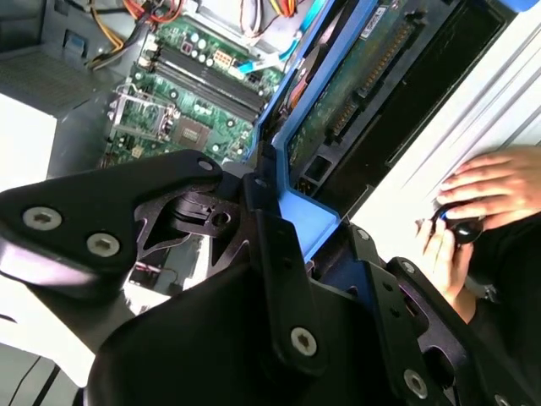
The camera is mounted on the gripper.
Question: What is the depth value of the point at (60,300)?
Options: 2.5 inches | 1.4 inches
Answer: 2.5 inches

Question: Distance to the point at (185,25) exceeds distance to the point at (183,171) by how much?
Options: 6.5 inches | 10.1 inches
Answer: 10.1 inches

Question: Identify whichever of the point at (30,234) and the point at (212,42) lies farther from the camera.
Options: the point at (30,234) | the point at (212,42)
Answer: the point at (212,42)

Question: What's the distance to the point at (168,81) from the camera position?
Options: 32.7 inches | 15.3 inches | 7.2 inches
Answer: 15.3 inches

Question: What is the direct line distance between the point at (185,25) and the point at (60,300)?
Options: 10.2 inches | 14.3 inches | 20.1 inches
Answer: 14.3 inches

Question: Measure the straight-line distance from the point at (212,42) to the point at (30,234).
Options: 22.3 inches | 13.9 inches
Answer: 13.9 inches

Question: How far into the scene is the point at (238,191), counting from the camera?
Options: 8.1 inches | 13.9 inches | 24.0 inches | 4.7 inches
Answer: 4.7 inches

